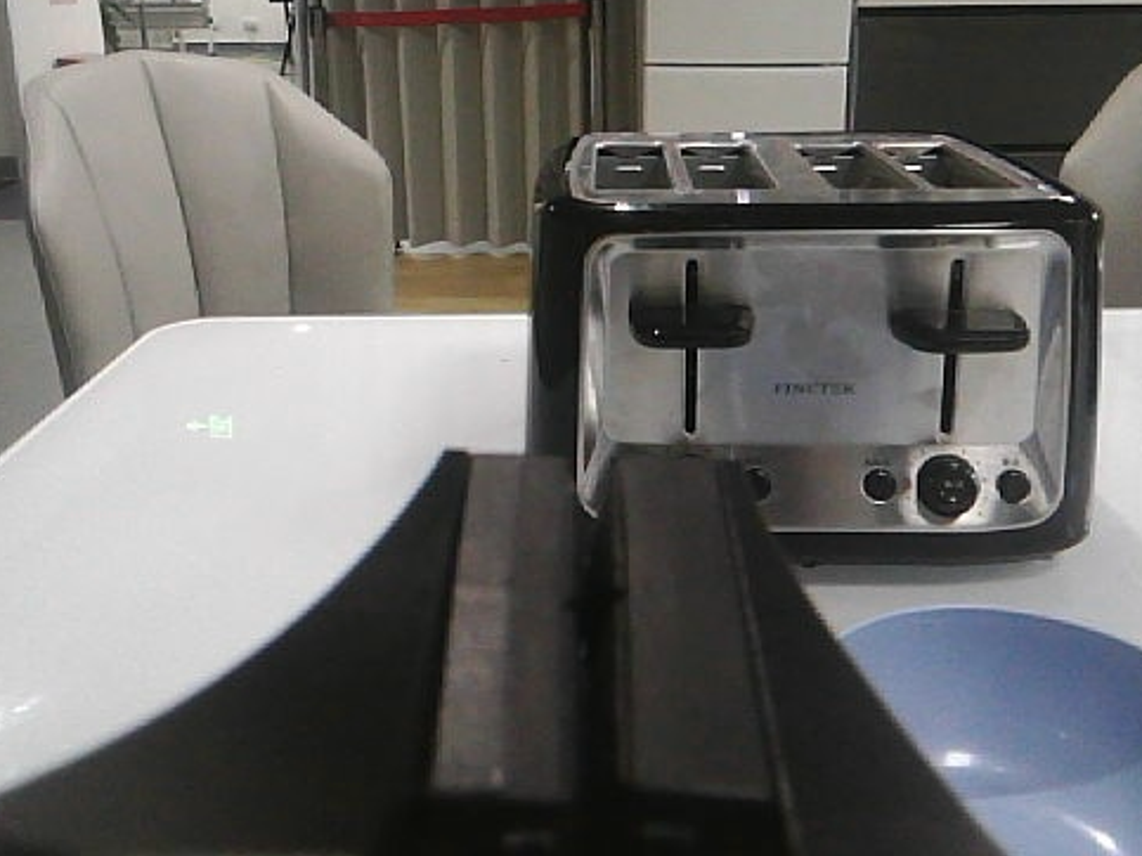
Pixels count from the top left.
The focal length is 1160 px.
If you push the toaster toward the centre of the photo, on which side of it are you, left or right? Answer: right
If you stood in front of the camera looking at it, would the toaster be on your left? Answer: yes
